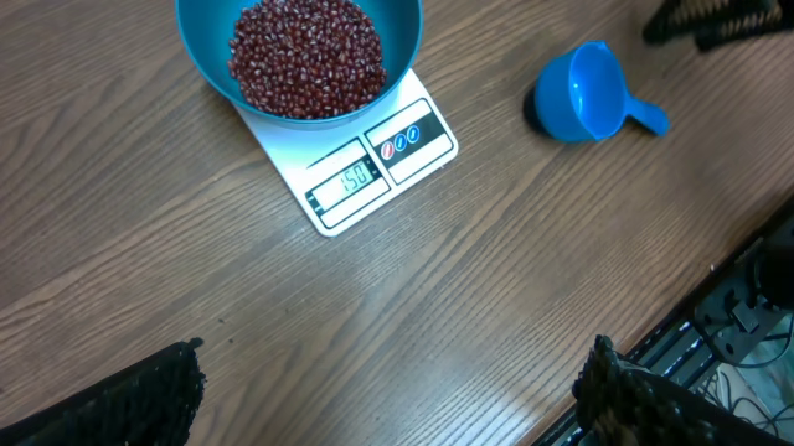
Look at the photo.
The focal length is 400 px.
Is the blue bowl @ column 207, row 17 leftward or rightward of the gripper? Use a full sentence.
With respect to the fingers, the blue bowl @ column 207, row 17 is located on the left.
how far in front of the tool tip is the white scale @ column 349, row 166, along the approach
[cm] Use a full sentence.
In the pointing direction, the distance still to close between the jaws and the white scale @ column 349, row 166 is 27.1 cm.
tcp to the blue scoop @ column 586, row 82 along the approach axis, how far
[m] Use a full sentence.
Only counting the approach direction, the blue scoop @ column 586, row 82 is forward of the fingertip plane by 0.348 m.
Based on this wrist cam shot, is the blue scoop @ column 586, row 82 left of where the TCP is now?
No
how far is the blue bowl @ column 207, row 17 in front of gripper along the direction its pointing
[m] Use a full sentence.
The forward offset of the blue bowl @ column 207, row 17 from the gripper's fingertips along the gripper's axis is 0.263 m.
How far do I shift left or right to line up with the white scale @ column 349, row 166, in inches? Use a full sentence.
The lateral offset of the white scale @ column 349, row 166 from the gripper fingertips is 1.7 in left.
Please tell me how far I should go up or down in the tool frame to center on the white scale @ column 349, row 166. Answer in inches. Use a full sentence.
The TCP, moving up or down in the end effector's frame to center on the white scale @ column 349, row 166, needs to go 1.5 in down.
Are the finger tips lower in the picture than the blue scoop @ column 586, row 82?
Yes.
